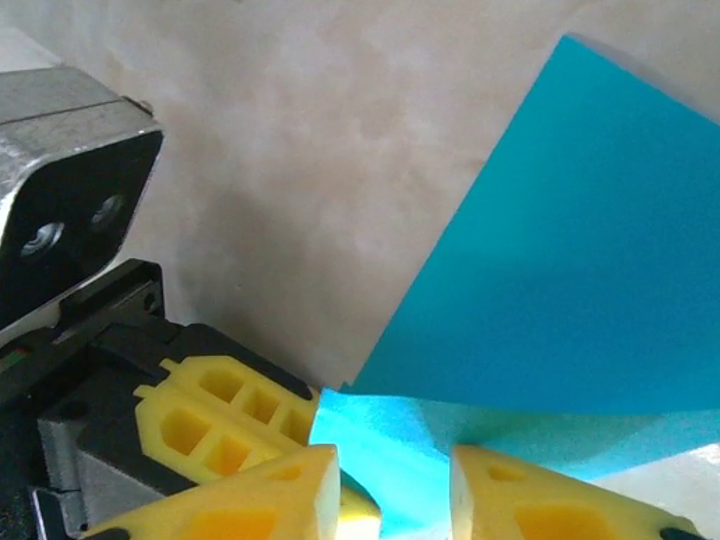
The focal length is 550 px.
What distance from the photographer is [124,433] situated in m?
0.12

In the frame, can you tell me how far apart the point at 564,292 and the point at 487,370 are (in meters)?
0.03

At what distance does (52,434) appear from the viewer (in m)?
0.12

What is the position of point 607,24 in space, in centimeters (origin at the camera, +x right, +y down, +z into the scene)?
(4.4, -4.3, 9.3)

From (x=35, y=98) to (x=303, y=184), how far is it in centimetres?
6.4

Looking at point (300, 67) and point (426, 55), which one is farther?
point (300, 67)

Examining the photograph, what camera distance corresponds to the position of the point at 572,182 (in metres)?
0.10

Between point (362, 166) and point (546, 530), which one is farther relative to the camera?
point (362, 166)

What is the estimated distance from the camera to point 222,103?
16.1 centimetres

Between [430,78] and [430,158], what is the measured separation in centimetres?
1.7

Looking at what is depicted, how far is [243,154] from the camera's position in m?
0.16

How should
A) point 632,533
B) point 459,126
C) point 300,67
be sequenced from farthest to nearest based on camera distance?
point 300,67 > point 459,126 > point 632,533

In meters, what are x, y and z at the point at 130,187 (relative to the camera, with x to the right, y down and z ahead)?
(-0.049, -0.018, 0.121)

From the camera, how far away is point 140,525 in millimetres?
67

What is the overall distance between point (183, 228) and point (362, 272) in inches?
3.00

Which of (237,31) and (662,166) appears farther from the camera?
(237,31)

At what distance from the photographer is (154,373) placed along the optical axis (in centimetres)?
13.4

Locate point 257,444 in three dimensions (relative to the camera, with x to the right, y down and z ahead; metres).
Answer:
(-0.024, 0.041, 0.130)

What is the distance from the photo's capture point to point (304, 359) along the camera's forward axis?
164 millimetres

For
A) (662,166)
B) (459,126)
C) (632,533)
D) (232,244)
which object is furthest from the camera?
(232,244)

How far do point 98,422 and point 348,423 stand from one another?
54 mm

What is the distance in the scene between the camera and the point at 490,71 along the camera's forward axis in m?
0.11

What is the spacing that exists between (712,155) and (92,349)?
0.14 metres
